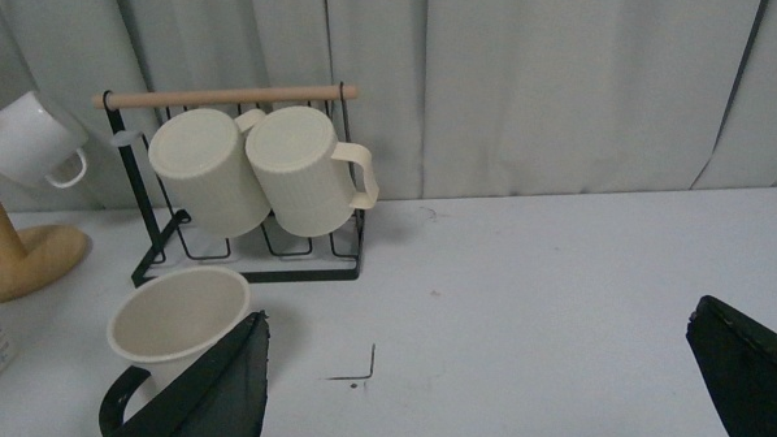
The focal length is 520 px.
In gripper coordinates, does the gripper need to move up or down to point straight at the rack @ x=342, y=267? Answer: Down.
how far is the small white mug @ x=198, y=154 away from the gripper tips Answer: 36.7 centimeters.
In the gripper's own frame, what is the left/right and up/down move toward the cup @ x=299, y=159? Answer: Left: 10.2 centimeters; down: 10.9 centimeters.
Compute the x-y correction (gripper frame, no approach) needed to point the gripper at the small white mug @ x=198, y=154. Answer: Left: 18.4 centimeters; down: 10.6 centimeters.
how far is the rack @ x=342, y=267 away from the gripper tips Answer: 43.2 centimeters.
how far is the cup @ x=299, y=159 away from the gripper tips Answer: 33.1 centimeters.
